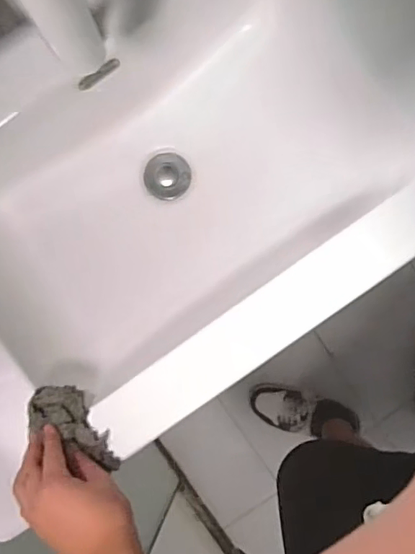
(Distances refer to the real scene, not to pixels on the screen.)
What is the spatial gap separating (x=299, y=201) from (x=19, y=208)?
366 millimetres

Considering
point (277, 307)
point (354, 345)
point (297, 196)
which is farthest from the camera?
point (354, 345)

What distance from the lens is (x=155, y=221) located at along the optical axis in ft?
2.626

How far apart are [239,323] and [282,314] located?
52 millimetres

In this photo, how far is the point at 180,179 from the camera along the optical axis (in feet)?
2.599

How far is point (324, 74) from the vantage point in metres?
0.706

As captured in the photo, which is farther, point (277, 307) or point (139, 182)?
point (139, 182)

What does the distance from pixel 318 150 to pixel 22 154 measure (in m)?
0.373

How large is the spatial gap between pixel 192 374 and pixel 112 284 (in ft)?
0.709

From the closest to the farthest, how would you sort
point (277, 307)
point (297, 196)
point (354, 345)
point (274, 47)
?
1. point (277, 307)
2. point (274, 47)
3. point (297, 196)
4. point (354, 345)

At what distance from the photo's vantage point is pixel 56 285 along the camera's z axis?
74.7cm

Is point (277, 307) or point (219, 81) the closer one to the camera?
point (277, 307)

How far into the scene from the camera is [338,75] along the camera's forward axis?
69.8 cm

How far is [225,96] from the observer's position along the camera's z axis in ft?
2.468

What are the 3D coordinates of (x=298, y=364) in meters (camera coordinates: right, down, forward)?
(0.230, 0.219, 1.352)

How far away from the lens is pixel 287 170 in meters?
0.777

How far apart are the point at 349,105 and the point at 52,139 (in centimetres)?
37.2

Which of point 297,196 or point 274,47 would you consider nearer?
point 274,47

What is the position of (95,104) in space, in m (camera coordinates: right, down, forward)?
(-0.135, -0.211, 0.732)

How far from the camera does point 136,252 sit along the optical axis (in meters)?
0.800

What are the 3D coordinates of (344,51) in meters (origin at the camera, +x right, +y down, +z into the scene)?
(0.168, -0.270, 0.683)

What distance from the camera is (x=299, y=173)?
772 mm

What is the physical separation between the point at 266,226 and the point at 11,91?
0.358 meters
